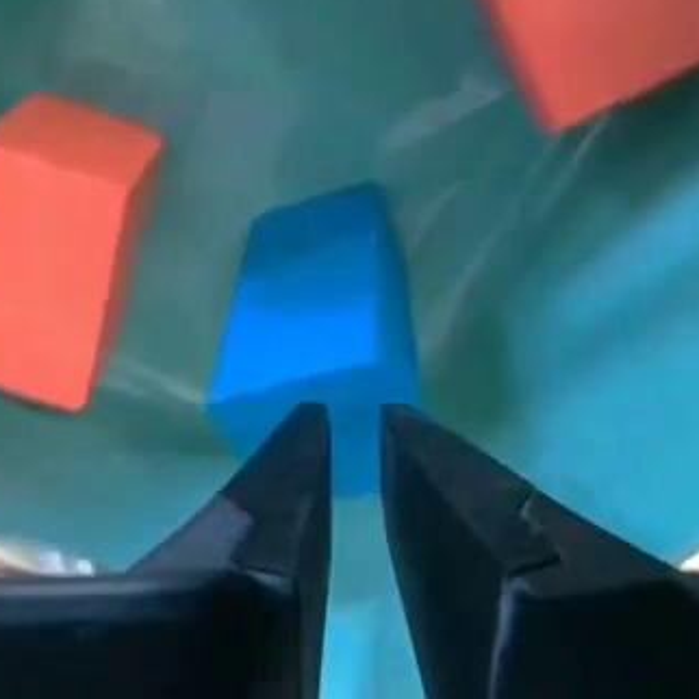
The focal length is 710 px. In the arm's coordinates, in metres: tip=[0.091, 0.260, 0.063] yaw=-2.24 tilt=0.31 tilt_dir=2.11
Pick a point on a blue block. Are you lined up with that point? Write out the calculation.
Blue block: at (315, 322)
Spot straight below the gripper: (375, 255)
Gap right in the picture ≈ -0.009 m
Gap up in the picture ≈ 0.005 m (measured in the arm's xy plane; from this camera angle, the point appears below the landing spot)
Picture right, in the arm's axes = (cos(yaw), sin(yaw)) = (cos(-2.24), sin(-2.24)) = (-0.620, -0.784)
Picture up, in the arm's axes = (-sin(yaw), cos(yaw)) = (0.784, -0.620)
Move = gap right * picture right + gap up * picture up = -0.009 * (-0.620, -0.784) + 0.005 * (0.784, -0.620) = (0.009, 0.004) m
Goal = tip + move = (0.091, 0.260) + (0.009, 0.004) = (0.100, 0.264) m
Distance to move = sqrt(0.009^2 + 0.004^2) = 0.010 m
Lined up (within 0.02 m)? 0.010 < 0.02, so yes
